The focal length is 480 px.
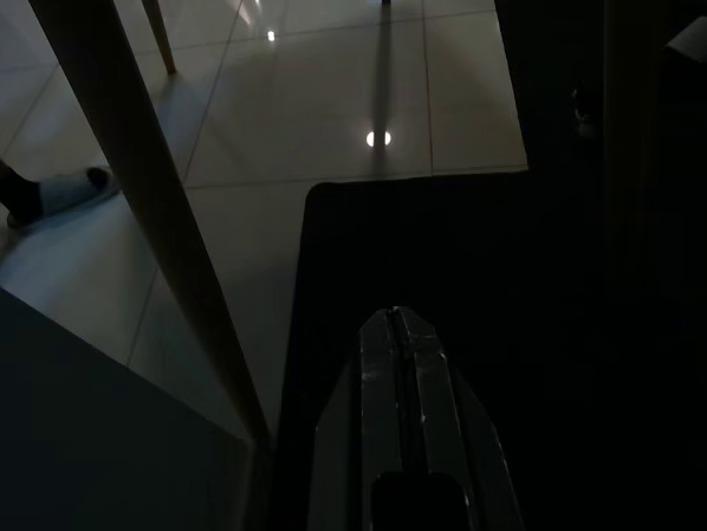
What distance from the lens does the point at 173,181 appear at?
41.2 cm

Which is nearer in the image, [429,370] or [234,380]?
[429,370]

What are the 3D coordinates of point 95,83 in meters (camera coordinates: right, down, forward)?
(-0.179, -0.126, 0.336)

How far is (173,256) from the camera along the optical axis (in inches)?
17.83

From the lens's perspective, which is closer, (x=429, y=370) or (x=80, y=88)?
(x=429, y=370)

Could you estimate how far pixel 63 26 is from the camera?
1.010ft

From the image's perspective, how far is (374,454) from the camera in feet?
0.232

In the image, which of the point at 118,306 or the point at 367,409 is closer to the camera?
the point at 367,409

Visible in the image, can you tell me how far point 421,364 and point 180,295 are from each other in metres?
0.451

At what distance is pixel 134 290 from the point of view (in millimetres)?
1007

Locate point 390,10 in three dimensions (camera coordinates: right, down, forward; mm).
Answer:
(112, -769, 1453)

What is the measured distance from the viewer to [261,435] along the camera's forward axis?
75.8 cm

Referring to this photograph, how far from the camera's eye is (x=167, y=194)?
0.413 meters

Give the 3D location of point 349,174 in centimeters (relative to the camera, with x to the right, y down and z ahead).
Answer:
(-0.9, -20.2, 108.2)

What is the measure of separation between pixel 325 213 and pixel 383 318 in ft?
3.017

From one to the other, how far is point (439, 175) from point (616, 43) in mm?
548

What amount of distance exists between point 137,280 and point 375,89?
0.740m

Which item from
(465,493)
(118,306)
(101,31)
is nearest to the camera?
(465,493)

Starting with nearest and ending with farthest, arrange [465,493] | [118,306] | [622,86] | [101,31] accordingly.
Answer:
[465,493], [101,31], [622,86], [118,306]

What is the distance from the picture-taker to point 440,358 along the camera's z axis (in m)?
0.085

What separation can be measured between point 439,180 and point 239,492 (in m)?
0.693

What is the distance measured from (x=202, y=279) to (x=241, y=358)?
0.165 meters

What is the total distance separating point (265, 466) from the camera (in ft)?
2.444
